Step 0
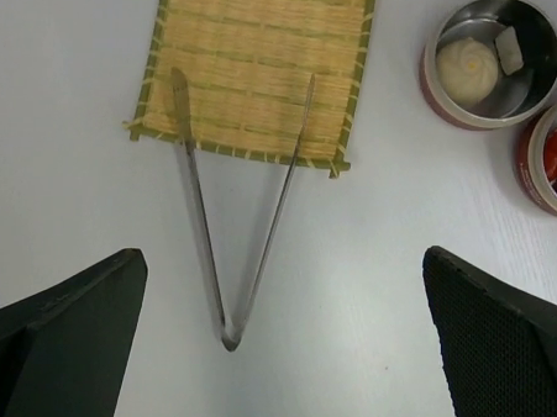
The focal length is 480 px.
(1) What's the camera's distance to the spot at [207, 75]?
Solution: 47.7 cm
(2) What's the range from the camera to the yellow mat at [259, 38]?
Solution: 47.4 cm
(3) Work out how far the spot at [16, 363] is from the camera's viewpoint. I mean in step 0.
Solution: 8.1 cm
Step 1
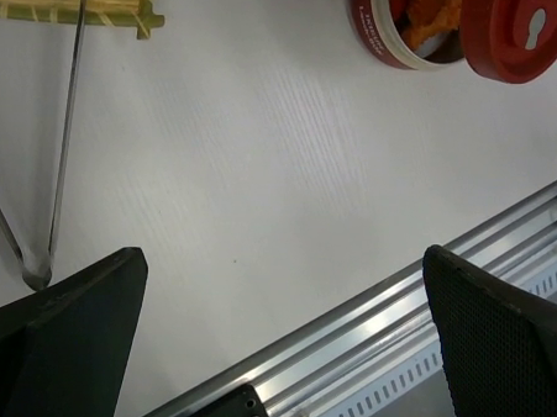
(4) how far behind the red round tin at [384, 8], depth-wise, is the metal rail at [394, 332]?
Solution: 14.6 cm
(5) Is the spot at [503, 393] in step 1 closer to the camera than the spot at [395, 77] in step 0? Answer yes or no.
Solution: yes
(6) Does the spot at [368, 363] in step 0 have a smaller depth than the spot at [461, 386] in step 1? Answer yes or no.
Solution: no
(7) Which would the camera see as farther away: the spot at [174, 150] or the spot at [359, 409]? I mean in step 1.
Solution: the spot at [359, 409]
